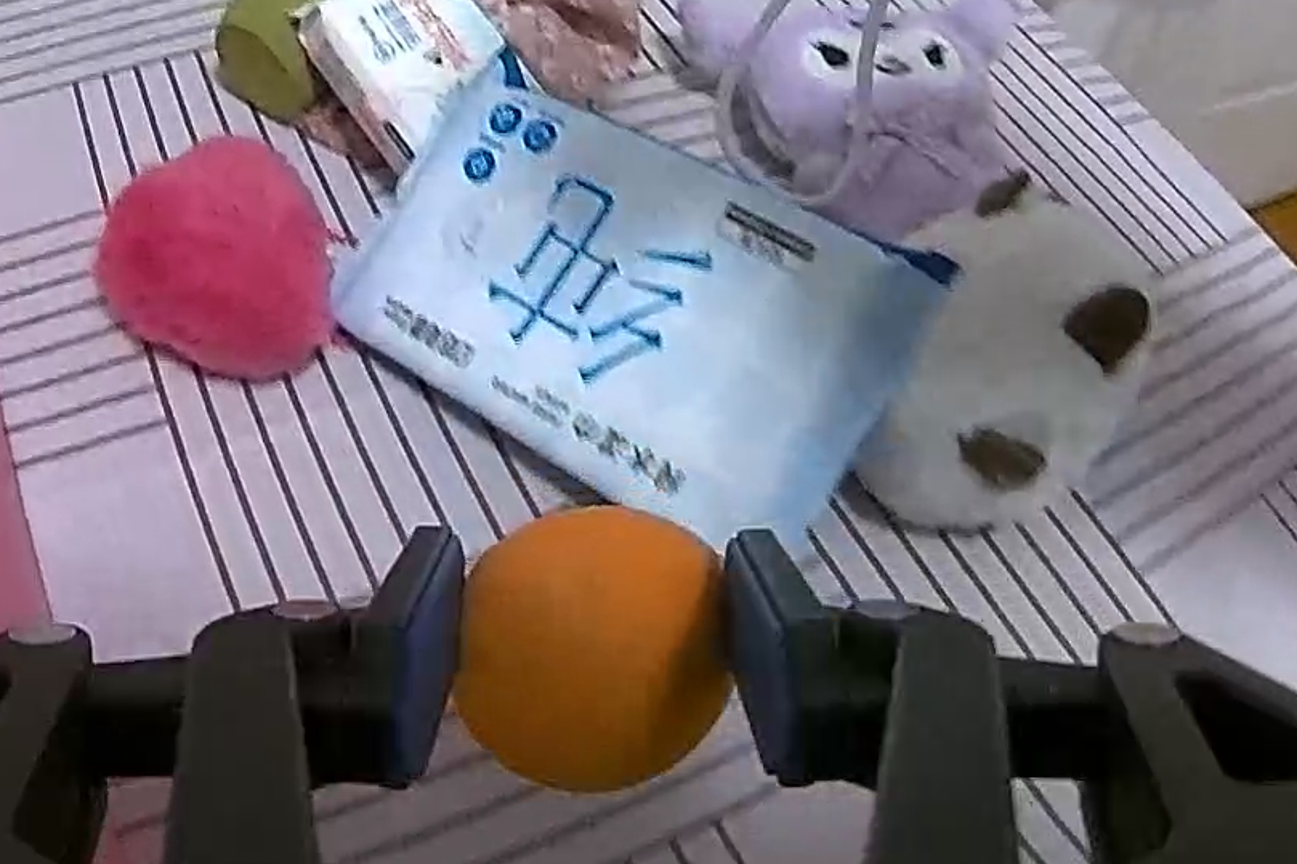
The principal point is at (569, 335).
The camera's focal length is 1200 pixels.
Question: Where would the glossy blue wipes pack be in the camera's coordinate system (x right, y down, z forward)? Give x, y, z in cm.
Answer: (2.5, 1.4, 24.8)

Question: Camera-frame coordinates of the red pompom (x right, y down, z forward), in cm?
Answer: (-8.0, -0.8, 25.8)

Question: What is the position of the orange ball in cm, measured from the camera along the axes x right, y down, z forward?
Answer: (0.1, 4.6, 13.7)

